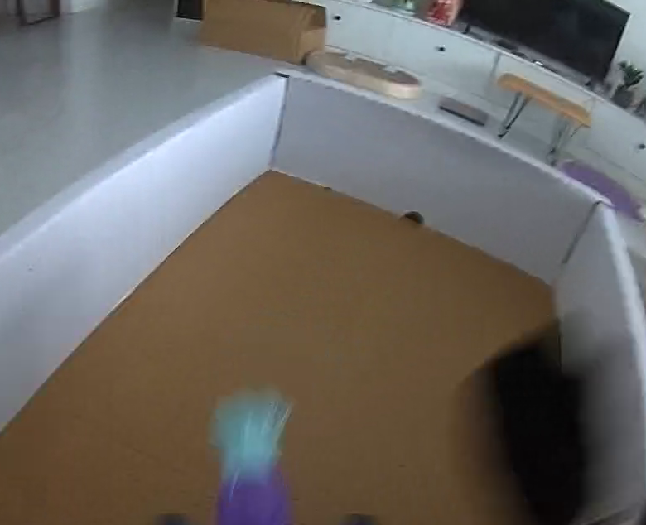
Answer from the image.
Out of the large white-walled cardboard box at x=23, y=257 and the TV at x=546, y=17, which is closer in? the large white-walled cardboard box
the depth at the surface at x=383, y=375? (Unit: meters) 0.324 m
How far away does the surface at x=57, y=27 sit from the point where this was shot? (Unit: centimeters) 302.9 cm
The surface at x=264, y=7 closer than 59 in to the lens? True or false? false
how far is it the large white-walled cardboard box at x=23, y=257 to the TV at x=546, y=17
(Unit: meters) 2.975 m
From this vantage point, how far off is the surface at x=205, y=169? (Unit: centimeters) 38.1 cm
